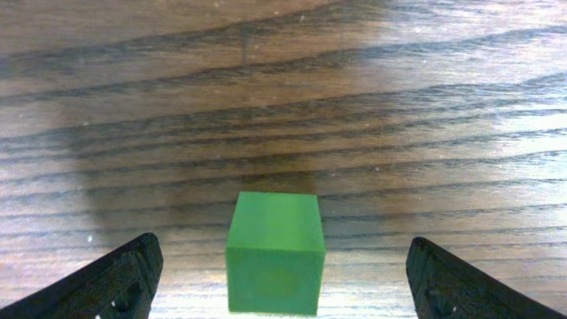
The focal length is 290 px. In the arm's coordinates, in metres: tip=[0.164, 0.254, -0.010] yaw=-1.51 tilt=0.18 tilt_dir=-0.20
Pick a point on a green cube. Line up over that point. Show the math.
Green cube: at (272, 252)
Going straight down, the gripper lands at: (285, 248)
Offset right in the image ≈ -0.002 m
Offset up in the image ≈ 0.016 m
Image right, in the arm's axes = (cos(yaw), sin(yaw)) = (cos(-1.51), sin(-1.51)) = (0.061, -0.998)
Image up, in the arm's axes = (-sin(yaw), cos(yaw)) = (0.998, 0.061)
Move = offset right * image right + offset up * image up = -0.002 * (0.061, -0.998) + 0.016 * (0.998, 0.061) = (0.016, 0.003) m
Goal = tip + move = (0.164, 0.254) + (0.016, 0.003) = (0.180, 0.257) m
Distance to move = sqrt(0.016^2 + 0.003^2) = 0.016 m
Lined up before the move (within 0.02 m)? 0.016 < 0.02, so yes
